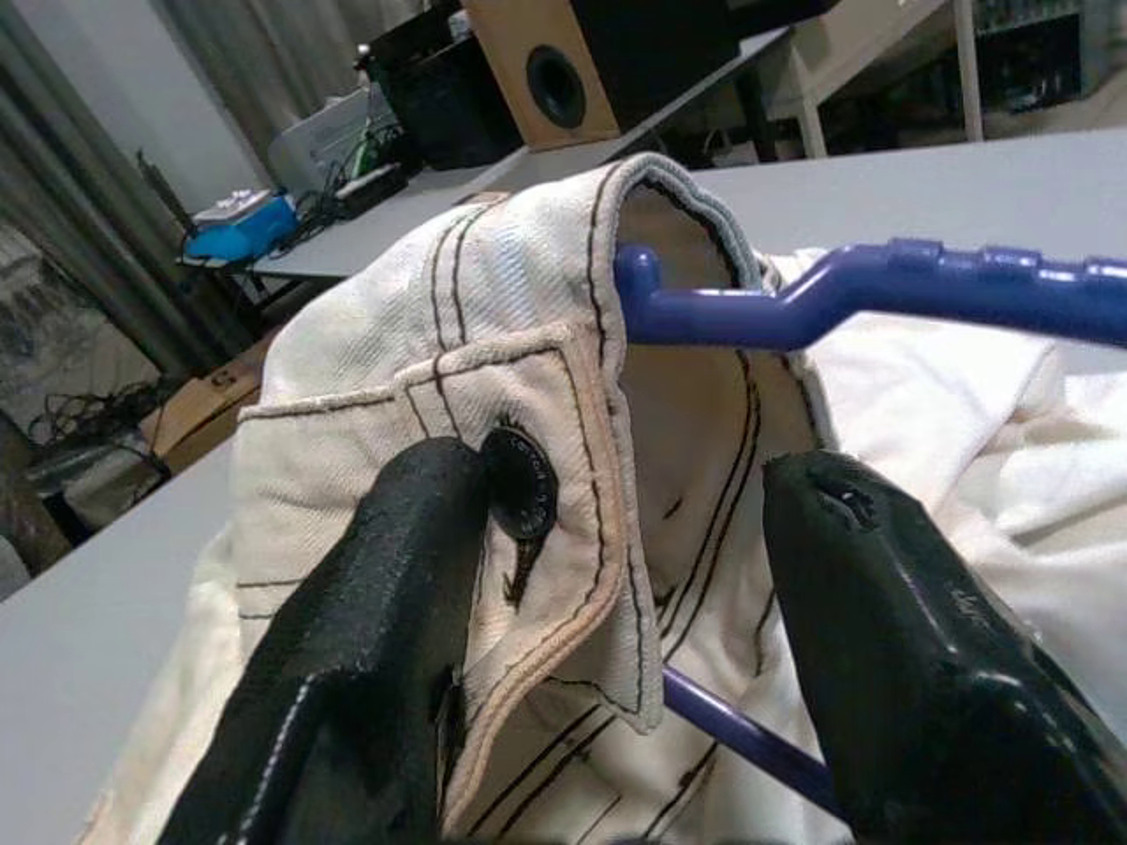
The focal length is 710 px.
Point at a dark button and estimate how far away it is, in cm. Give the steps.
Location: (522, 481)
Opposite edges: (513, 429), (529, 537)
Apparent span = sqrt((529 - 513)**2 + (537 - 429)**2) = 109 px
Real span ~ 1.5 cm
Distance = focal length * real span / apparent span = 710 * 1.5 / 109 = 9.8 cm
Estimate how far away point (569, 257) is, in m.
0.095
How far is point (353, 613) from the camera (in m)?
0.063
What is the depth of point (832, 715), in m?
0.077
